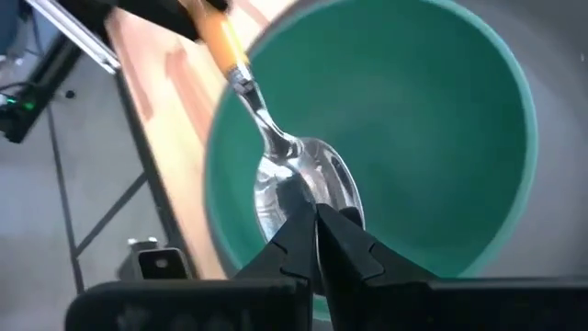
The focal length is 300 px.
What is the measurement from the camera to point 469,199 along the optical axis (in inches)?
5.58

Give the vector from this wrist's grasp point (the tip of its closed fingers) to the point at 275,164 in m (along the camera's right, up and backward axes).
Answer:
(-0.017, 0.019, -0.012)

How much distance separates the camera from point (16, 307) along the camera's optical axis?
2.400 meters

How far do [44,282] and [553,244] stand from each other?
119.81 inches

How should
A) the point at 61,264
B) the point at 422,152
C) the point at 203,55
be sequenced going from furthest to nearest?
the point at 61,264
the point at 203,55
the point at 422,152

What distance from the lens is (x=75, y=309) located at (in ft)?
0.112

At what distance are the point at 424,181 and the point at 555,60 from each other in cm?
9.3

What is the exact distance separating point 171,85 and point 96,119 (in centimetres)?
246.3

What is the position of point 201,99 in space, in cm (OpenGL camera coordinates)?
(-9.2, 6.8, -30.6)

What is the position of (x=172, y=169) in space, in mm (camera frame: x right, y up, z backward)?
(-123, -4, -307)

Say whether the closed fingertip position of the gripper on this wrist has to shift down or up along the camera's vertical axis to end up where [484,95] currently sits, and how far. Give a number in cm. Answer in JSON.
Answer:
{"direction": "up", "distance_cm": 4.9}

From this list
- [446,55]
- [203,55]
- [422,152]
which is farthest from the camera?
[203,55]

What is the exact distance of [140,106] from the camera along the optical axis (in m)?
0.364

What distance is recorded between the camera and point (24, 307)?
233.1 centimetres

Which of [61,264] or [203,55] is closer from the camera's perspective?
[203,55]

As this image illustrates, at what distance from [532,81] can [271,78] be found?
0.476 feet

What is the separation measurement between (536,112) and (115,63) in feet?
1.523

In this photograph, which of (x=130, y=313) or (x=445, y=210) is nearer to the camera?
(x=130, y=313)

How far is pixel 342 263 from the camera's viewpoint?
0.074m

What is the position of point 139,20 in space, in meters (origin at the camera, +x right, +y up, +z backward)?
(-0.211, 0.200, -0.408)

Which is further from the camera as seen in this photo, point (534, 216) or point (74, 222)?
point (74, 222)

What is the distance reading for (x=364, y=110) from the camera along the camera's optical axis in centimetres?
18.1

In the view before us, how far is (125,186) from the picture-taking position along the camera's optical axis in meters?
1.954

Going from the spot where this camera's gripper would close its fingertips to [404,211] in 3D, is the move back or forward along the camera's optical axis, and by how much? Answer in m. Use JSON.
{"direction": "forward", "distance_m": 0.060}

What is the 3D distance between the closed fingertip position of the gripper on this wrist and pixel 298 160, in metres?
0.025

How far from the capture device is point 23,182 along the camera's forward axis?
285.1 centimetres

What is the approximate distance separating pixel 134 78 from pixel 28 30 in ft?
9.871
